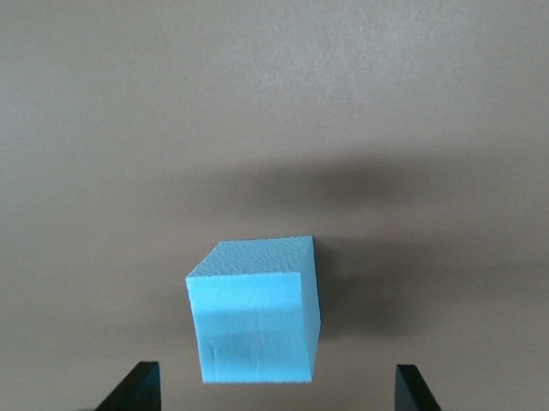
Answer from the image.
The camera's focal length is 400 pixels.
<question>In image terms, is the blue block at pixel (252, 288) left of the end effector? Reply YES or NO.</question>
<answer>YES</answer>
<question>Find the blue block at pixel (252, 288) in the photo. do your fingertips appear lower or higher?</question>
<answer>lower</answer>
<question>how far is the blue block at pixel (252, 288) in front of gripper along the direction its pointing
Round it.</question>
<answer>1 inch</answer>
